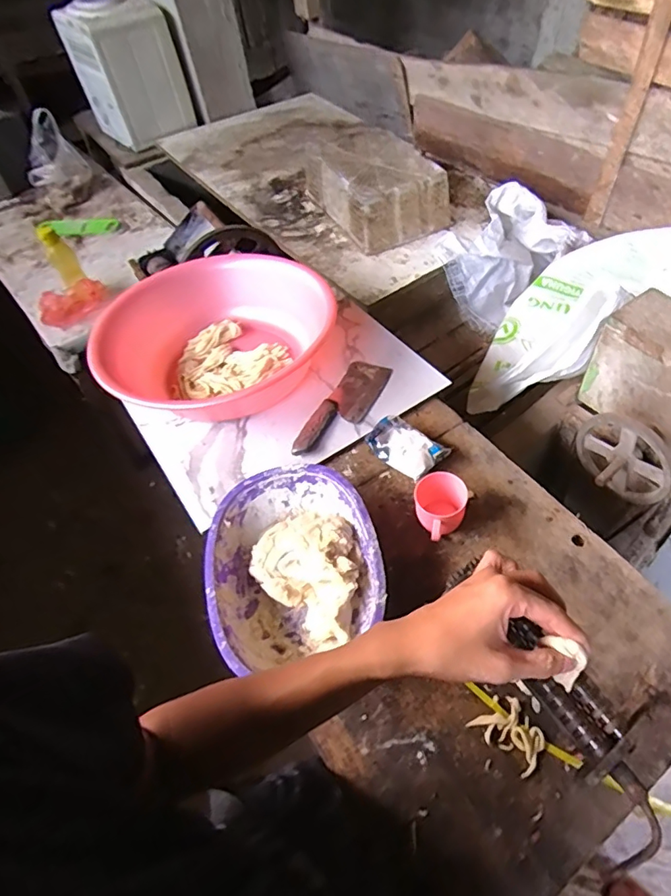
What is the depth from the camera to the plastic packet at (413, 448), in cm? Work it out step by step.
Opposite edges: (372, 428), (435, 467)
True span parallel to the image plane ≈ 12.0 cm
Span in pixels = √((435 − 372)² + (467 − 428)²) = 74 px
Focal length ≈ 510 px
Distance = focal length × true span ÷ span in pixels = 510 × 12.0 ÷ 74 = 82.7 cm
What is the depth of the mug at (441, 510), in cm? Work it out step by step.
Opposite edges: (437, 471), (437, 541)
True span parallel to the image plane ≈ 10.2 cm
Span in pixels = 541 − 471 = 70 px
Distance = focal length × true span ÷ span in pixels = 510 × 10.2 ÷ 70 = 74.3 cm
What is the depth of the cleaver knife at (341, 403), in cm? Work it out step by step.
Opposite edges: (370, 363), (300, 455)
True span parallel to the image plane ≈ 20.2 cm
Span in pixels = √((370 − 300)² + (455 − 363)²) = 116 px
Distance = focal length × true span ÷ span in pixels = 510 × 20.2 ÷ 116 = 88.8 cm
